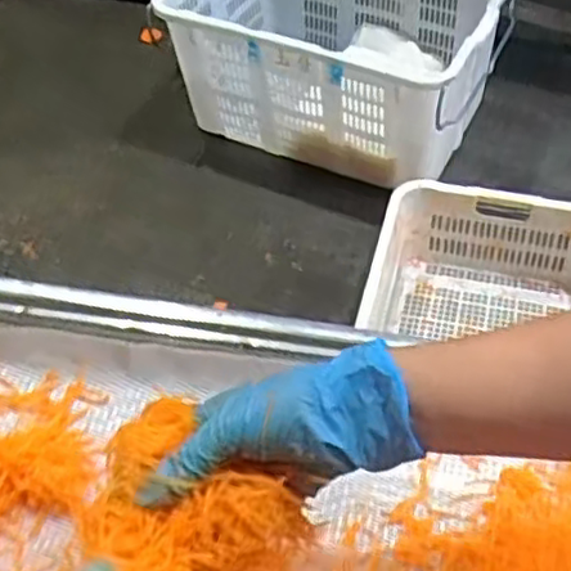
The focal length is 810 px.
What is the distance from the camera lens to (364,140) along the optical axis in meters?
1.72

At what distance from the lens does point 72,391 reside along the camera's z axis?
654 mm

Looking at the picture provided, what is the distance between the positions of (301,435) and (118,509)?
10.3cm

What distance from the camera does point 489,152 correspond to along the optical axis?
191.4 cm

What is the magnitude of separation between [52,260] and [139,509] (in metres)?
1.62

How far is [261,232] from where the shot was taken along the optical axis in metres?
1.78

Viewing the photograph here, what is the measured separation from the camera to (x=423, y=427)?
424mm

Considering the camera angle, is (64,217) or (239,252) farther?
(64,217)

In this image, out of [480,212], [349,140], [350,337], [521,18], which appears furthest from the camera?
[521,18]

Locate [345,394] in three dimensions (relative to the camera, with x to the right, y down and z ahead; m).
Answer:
(0.032, 0.055, 0.427)

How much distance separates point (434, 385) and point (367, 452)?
5.0 centimetres

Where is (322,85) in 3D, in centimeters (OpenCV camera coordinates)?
(7.4, -41.3, 163.9)

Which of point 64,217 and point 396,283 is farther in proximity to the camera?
point 64,217

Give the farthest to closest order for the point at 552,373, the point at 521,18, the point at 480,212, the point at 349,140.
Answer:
the point at 521,18, the point at 349,140, the point at 480,212, the point at 552,373

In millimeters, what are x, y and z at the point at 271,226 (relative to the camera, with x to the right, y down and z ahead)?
(-28, -130, 1783)

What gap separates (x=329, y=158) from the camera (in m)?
1.84

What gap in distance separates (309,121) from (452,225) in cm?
40.8

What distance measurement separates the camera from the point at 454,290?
1.63 metres

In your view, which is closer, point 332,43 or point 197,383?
point 197,383

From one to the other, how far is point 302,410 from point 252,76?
139.9cm

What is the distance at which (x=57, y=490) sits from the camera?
1.990 ft

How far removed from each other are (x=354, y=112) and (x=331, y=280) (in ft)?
1.21

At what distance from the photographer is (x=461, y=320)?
5.204 feet
